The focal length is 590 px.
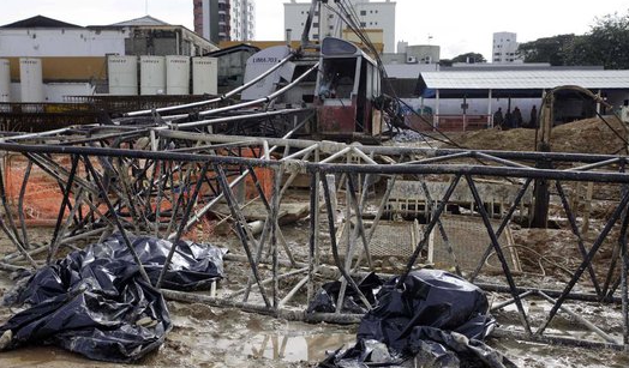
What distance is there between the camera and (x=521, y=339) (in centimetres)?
461

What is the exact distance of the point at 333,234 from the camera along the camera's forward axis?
4999 mm

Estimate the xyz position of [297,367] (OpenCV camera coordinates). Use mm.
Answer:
(-128, 1346, 4307)

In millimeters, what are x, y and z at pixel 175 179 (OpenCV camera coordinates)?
(-2774, -96, 11752)

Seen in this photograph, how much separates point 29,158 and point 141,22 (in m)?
49.2

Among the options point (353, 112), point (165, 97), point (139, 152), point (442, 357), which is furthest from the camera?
point (165, 97)

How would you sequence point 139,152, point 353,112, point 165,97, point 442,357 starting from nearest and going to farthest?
point 442,357
point 139,152
point 353,112
point 165,97

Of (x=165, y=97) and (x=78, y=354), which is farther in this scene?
(x=165, y=97)

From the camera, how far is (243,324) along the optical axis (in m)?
5.15

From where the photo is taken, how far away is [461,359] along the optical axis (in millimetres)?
4121

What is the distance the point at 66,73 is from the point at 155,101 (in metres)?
13.1

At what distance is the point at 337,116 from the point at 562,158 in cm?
785

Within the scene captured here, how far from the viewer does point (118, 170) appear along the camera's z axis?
6.54m

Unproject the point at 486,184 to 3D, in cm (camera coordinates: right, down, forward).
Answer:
(270, 0, 928)

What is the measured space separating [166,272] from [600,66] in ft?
166

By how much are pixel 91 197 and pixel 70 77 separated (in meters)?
28.2

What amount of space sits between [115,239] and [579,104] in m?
34.9

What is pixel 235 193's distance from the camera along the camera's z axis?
997 cm

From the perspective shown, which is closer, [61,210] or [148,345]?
[148,345]

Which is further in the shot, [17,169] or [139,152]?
[17,169]

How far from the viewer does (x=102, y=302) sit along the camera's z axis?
4679 millimetres

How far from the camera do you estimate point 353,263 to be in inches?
277

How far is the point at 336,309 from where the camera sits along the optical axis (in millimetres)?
5146
